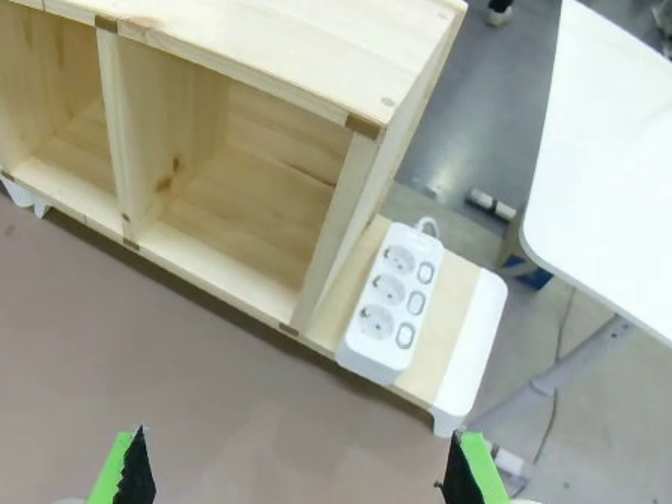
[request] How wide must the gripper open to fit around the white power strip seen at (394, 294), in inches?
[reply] About 2.7 inches, judging by the image.
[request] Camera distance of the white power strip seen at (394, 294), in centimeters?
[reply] The camera is 54.8 centimeters from the white power strip seen at (394, 294).
